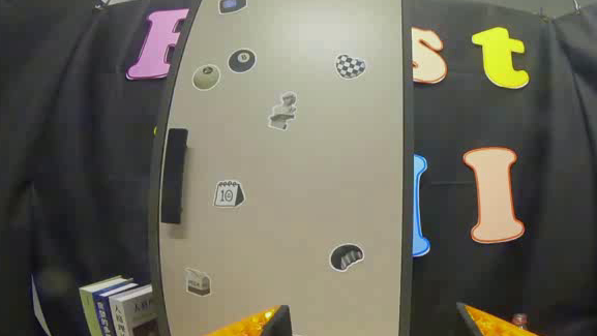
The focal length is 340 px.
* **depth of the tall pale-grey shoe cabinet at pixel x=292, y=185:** 47.1 centimeters
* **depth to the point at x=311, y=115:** 48.7 centimeters
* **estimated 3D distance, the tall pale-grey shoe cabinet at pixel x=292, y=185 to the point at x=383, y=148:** 14.3 centimeters
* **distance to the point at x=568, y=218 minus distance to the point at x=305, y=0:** 16.7 centimeters
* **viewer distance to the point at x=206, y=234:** 46.2 centimeters
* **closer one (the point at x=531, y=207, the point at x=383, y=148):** The point at x=383, y=148
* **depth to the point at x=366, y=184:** 46.7 centimeters
